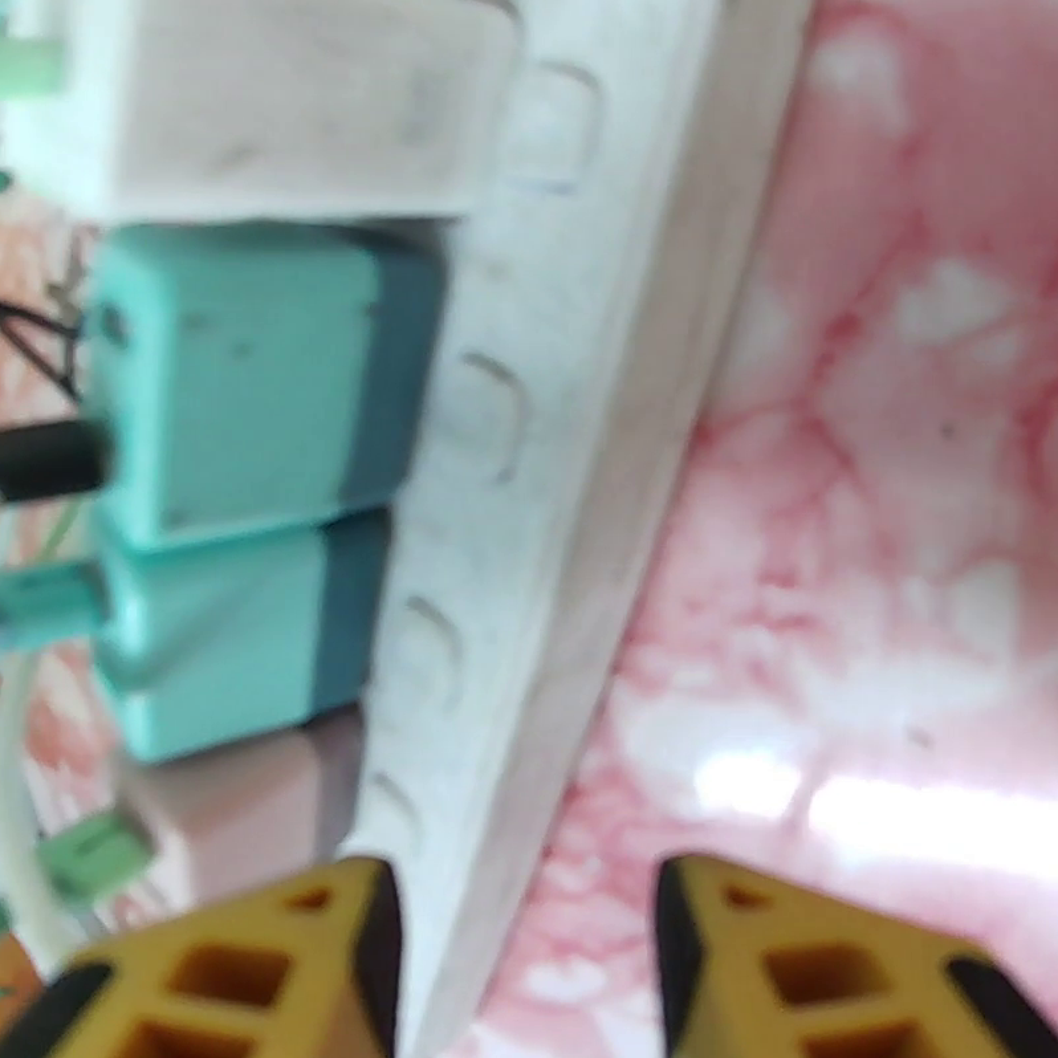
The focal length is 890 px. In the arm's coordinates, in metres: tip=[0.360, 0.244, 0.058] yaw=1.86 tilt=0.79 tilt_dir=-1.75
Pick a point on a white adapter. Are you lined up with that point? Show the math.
White adapter: at (231, 86)
Spot straight below the gripper: (790, 732)
Offset right in the image ≈ -0.029 m
Offset up in the image ≈ 0.090 m
Image right, in the arm's axes = (cos(yaw), sin(yaw)) = (cos(1.86), sin(1.86)) = (-0.285, 0.958)
Image up, in the arm's axes = (-sin(yaw), cos(yaw)) = (-0.958, -0.285)
Move = offset right * image right + offset up * image up = -0.029 * (-0.285, 0.958) + 0.090 * (-0.958, -0.285) = (-0.078, -0.053) m
Goal = tip + move = (0.360, 0.244) + (-0.078, -0.053) = (0.282, 0.191) m
Length of the move = sqrt((-0.078)^2 + (-0.053)^2) = 0.094 m
Lined up (within 0.02 m)? 0.094 >= 0.02, so no
